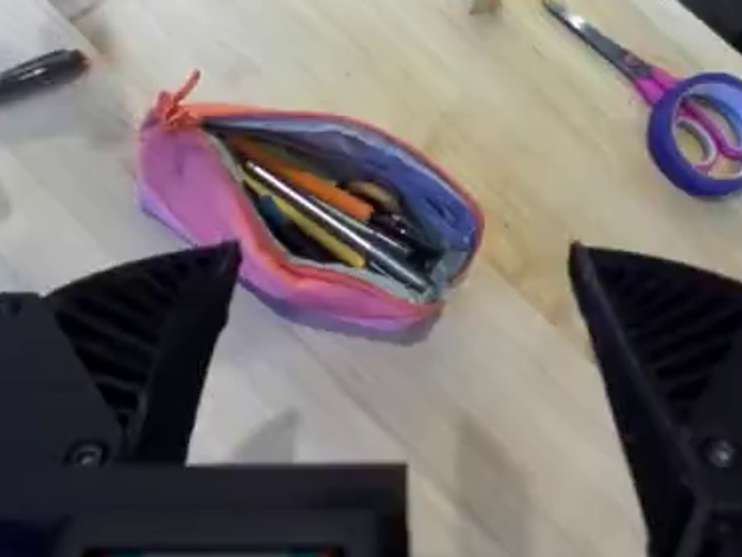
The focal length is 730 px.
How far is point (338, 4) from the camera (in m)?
0.581
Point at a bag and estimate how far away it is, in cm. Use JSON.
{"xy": [330, 294], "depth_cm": 42.5}
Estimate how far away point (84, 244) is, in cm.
47.5
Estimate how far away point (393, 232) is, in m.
0.478
